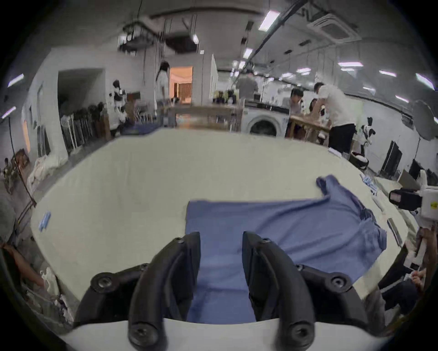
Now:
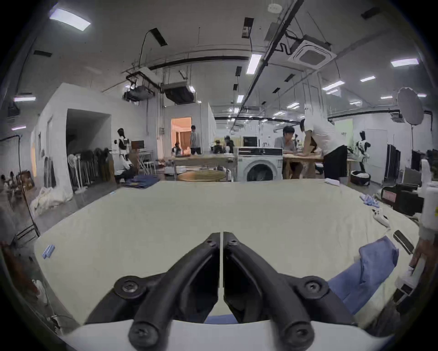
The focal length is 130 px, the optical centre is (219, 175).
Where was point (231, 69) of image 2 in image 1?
[241, 23]
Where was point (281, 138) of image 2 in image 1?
[288, 99]
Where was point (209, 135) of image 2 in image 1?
[210, 87]
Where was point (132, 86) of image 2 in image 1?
[129, 37]
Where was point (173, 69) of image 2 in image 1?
[176, 17]
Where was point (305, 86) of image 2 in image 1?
[320, 55]
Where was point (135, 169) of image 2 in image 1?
[132, 121]
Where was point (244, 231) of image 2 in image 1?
[254, 181]
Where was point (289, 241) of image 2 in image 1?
[298, 197]
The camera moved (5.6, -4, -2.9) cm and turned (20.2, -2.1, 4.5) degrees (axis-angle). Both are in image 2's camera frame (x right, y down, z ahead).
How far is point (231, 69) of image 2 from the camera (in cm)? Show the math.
Same point in image 1: (241, 23)
Lens distortion: too large to triangulate
Depth by eye ≈ 554.2 cm
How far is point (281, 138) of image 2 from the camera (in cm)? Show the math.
Same point in image 1: (288, 99)
Lens distortion: too large to triangulate
Depth by eye ≈ 227.0 cm
